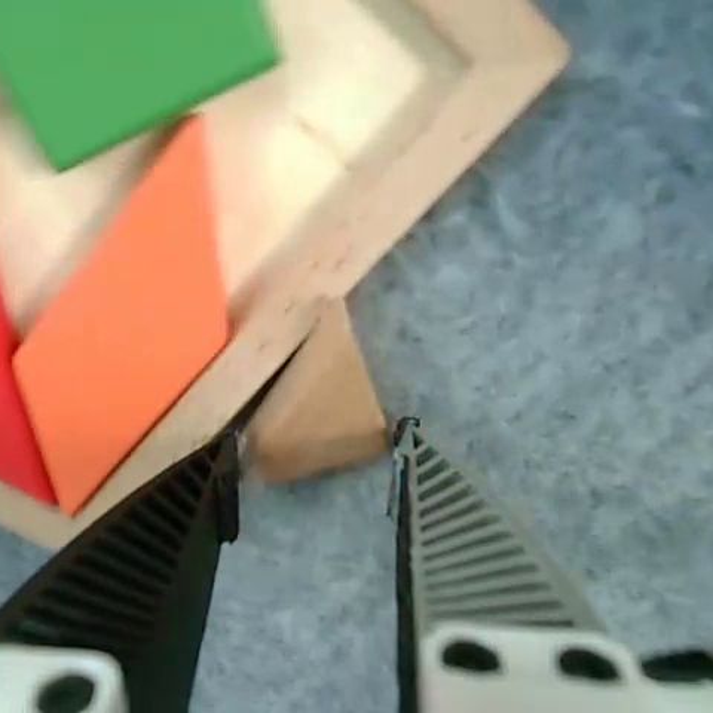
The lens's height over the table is 108 millimetres.
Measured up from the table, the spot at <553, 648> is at 58 millimetres.
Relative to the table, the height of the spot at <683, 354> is 0 millimetres.
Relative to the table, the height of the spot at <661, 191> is 0 millimetres.
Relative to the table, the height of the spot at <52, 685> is 61 millimetres.
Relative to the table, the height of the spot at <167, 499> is 23 millimetres.
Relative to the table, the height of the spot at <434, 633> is 55 millimetres.
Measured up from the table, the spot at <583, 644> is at 57 millimetres.
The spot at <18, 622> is 50 millimetres above the table.
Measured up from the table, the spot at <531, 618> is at 51 millimetres.
